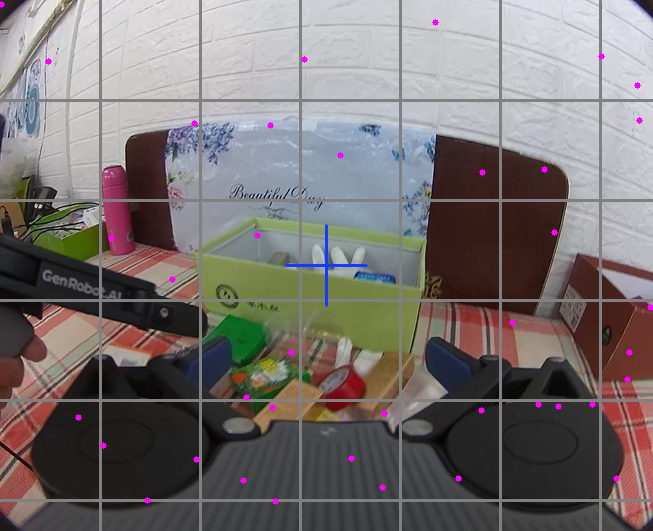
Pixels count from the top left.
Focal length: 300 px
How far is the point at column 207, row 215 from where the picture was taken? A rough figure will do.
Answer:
about 526 millimetres
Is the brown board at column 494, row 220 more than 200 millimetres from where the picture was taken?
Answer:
yes
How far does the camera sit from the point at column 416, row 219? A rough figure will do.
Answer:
about 418 millimetres
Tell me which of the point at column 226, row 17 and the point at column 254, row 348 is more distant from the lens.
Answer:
the point at column 226, row 17
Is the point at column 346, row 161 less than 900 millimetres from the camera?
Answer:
yes
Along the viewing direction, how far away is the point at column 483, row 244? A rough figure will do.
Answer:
about 399 millimetres
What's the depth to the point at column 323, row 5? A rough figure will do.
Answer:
about 347 millimetres
